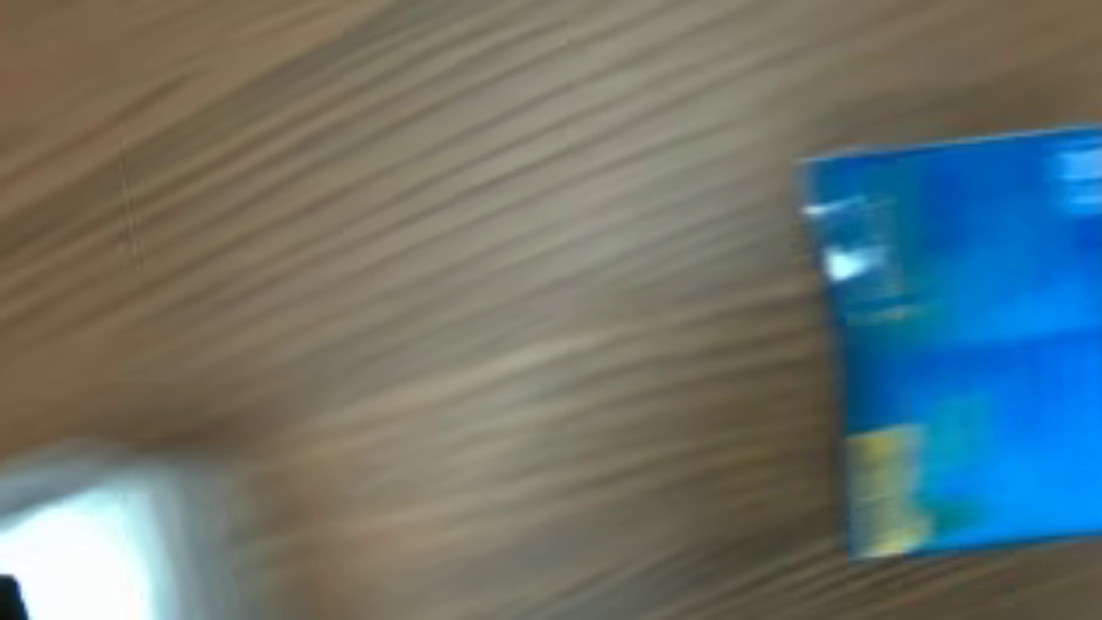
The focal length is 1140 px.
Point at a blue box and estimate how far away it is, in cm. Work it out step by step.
Location: (974, 229)
Opposite edges: (965, 140), (1011, 540)
Apparent size = √((1011 − 965)² + (540 − 140)²) = 403 px
Actual size ≈ 11.0 cm
Distance from the camera = focal length × actual size ÷ apparent size = 1140 × 11.0 ÷ 403 = 31.1 cm
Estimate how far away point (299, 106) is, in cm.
36.6
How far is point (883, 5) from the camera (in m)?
0.348
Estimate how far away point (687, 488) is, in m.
0.346
